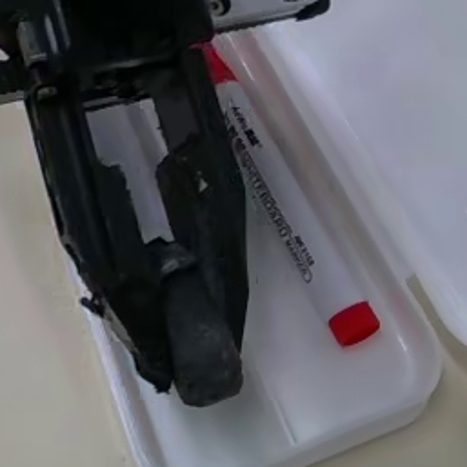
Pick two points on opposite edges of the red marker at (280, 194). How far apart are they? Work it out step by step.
True size ≈ 1.3 cm
Edges: (259, 207), (297, 185)
Size in the image = √((297 − 259)² + (207 − 185)²) = 44 px
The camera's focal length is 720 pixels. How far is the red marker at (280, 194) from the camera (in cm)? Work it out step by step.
Distance = focal length × true size / size in the image = 720 × 1.3 / 44 = 21.3 cm
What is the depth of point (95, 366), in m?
0.200
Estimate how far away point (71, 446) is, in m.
0.190
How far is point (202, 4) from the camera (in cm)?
15.7
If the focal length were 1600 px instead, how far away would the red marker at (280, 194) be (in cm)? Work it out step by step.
Distance = focal length × true size / size in the image = 1600 × 1.3 / 44 = 47.3 cm
